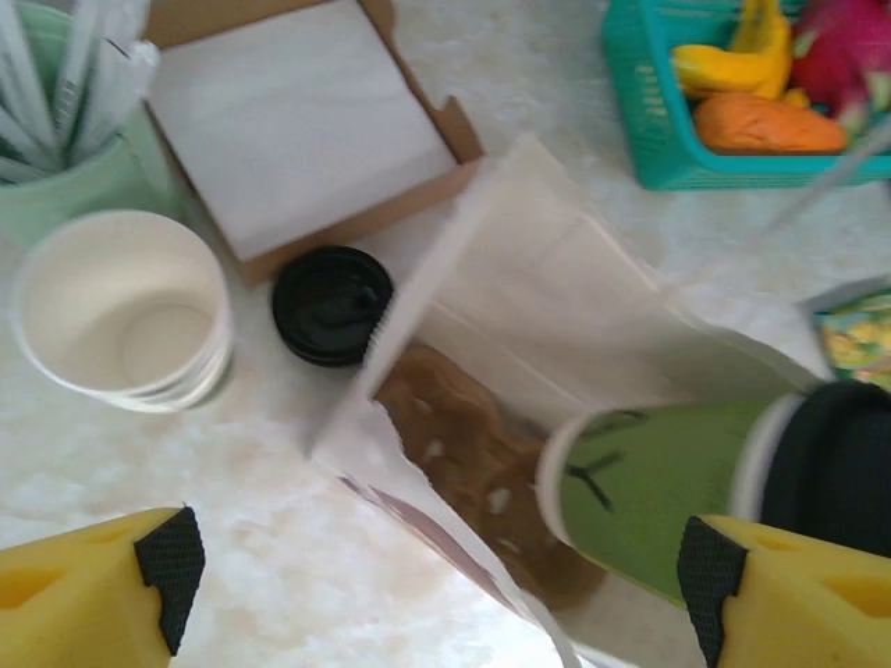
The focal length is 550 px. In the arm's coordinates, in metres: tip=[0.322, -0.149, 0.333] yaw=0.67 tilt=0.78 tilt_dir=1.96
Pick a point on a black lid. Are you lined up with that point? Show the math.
Black lid: at (332, 292)
Going straight down, the gripper lands at: (319, 507)
Error right in the picture ≈ -0.003 m
Error up in the picture ≈ 0.154 m
Picture right, in the arm's axes = (cos(yaw), sin(yaw)) = (cos(0.67), sin(0.67)) = (0.784, 0.621)
Picture up, in the arm's axes = (-sin(yaw), cos(yaw)) = (-0.621, 0.784)
Move = error right × picture right + error up × picture up = -0.003 × (0.784, 0.621) + 0.154 × (-0.621, 0.784) = (-0.098, 0.119) m
New position = tip + move = (0.322, -0.149) + (-0.098, 0.119) = (0.224, -0.030) m
Distance to move = √((-0.098)² + 0.119²) = 0.154 m
Lined up (within 0.02 m)? 0.154 ≥ 0.02, so no
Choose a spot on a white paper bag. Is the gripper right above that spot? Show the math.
White paper bag: at (586, 316)
Going straight down, the gripper lands at: (319, 507)
Error right in the picture ≈ 0.107 m
Error up in the picture ≈ 0.091 m
Picture right, in the arm's axes = (cos(yaw), sin(yaw)) = (cos(0.67), sin(0.67)) = (0.784, 0.621)
Picture up, in the arm's axes = (-sin(yaw), cos(yaw)) = (-0.621, 0.784)
Move = error right × picture right + error up × picture up = 0.107 × (0.784, 0.621) + 0.091 × (-0.621, 0.784) = (0.027, 0.138) m
New position = tip + move = (0.322, -0.149) + (0.027, 0.138) = (0.349, -0.011) m
Distance to move = √(0.027² + 0.138²) = 0.141 m
Lined up (within 0.02 m)? 0.141 ≥ 0.02, so no
